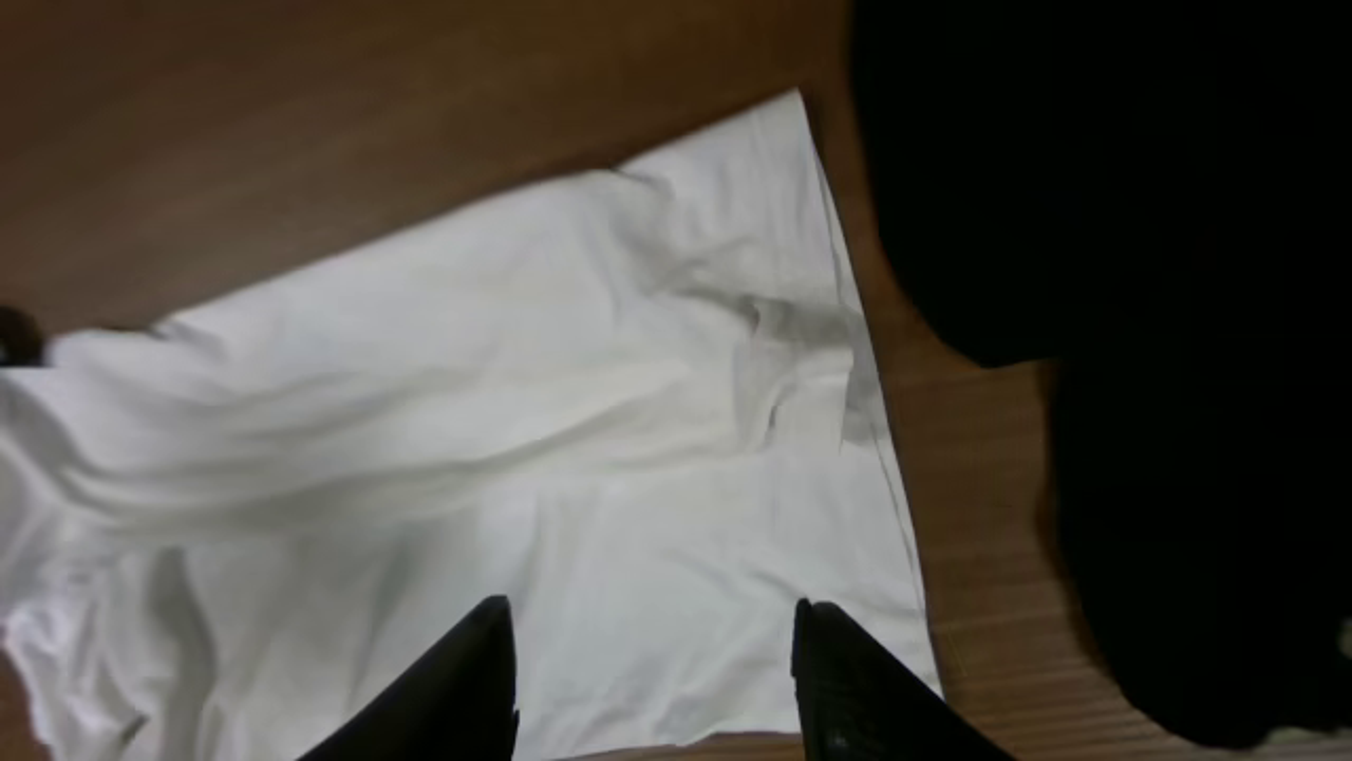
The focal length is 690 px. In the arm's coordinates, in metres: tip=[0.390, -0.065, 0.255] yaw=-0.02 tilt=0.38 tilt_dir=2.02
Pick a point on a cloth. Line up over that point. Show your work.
Cloth: at (537, 409)
Where the gripper would land: (762, 401)
Error right in the image ≈ -0.121 m
Error up in the image ≈ -0.007 m
Image right, in the arm's axes = (cos(yaw), sin(yaw)) = (cos(-0.02), sin(-0.02)) = (1.000, -0.020)
Image up, in the arm's axes = (-sin(yaw), cos(yaw)) = (0.020, 1.000)
Move = error right × image right + error up × image up = -0.121 × (1.000, -0.020) + (-0.007) × (0.020, 1.000) = (-0.121, -0.005) m
Goal = tip + move = (0.390, -0.065) + (-0.121, -0.005) = (0.269, -0.070) m
Length of the move = √((-0.121)² + (-0.005)²) = 0.121 m
Already lined up (within 0.02 m)? 0.121 ≥ 0.02, so no
